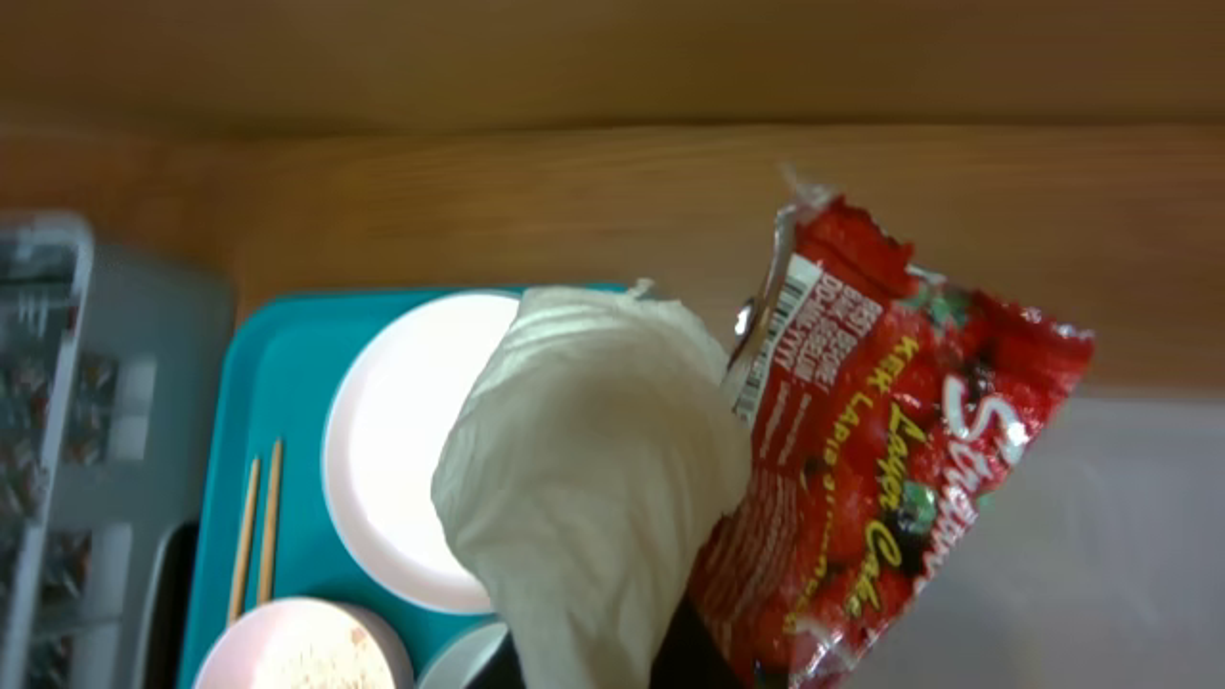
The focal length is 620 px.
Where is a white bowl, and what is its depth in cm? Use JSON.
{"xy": [414, 372], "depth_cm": 40.4}
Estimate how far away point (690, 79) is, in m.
0.374
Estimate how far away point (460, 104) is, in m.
0.413
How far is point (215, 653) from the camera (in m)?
0.345
